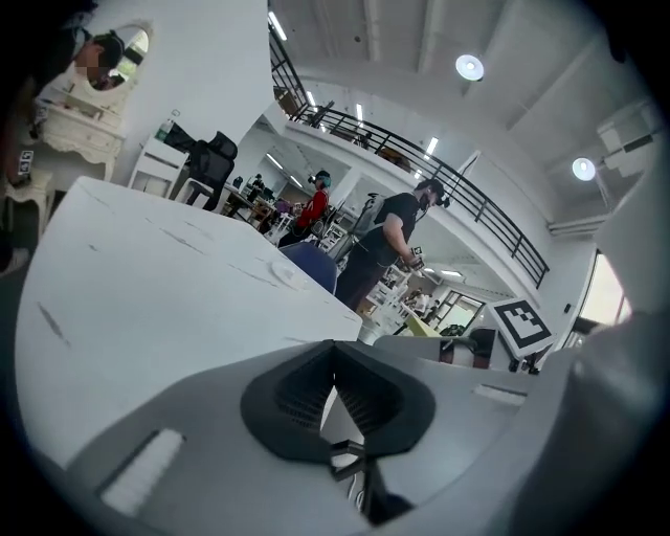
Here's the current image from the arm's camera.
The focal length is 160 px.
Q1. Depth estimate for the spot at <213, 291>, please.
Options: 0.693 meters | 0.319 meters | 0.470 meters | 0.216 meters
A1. 0.216 meters

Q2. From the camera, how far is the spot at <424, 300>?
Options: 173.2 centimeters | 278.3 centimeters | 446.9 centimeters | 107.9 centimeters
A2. 446.9 centimeters

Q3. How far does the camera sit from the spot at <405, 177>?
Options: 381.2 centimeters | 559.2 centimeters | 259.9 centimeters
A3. 259.9 centimeters

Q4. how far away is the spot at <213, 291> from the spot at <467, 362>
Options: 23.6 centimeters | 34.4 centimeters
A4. 34.4 centimeters

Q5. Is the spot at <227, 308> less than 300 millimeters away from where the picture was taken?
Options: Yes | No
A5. Yes

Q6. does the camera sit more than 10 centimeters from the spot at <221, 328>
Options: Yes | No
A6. Yes

